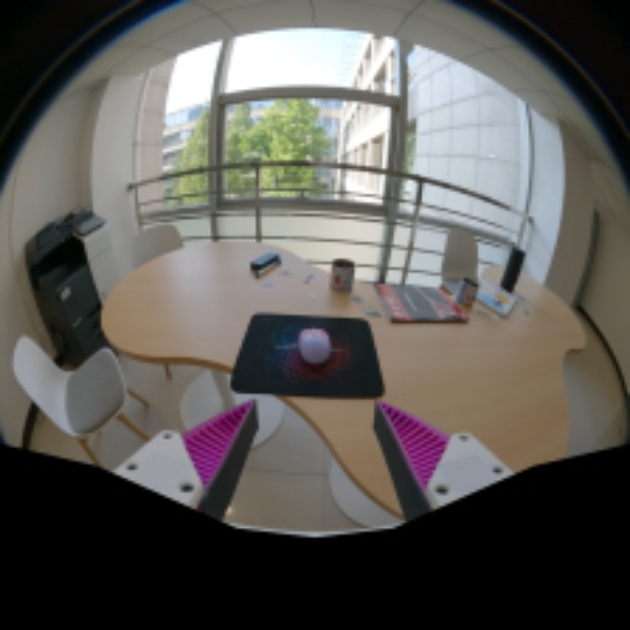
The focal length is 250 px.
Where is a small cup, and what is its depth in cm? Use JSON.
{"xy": [341, 277], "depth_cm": 72.1}
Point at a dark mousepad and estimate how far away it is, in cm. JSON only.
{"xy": [271, 358], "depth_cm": 50.2}
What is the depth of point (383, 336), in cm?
58.7
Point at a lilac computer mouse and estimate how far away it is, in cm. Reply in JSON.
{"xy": [313, 344], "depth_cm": 49.0}
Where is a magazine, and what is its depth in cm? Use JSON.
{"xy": [403, 302], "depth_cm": 71.4}
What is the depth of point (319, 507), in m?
0.80
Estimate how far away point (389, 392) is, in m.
0.45
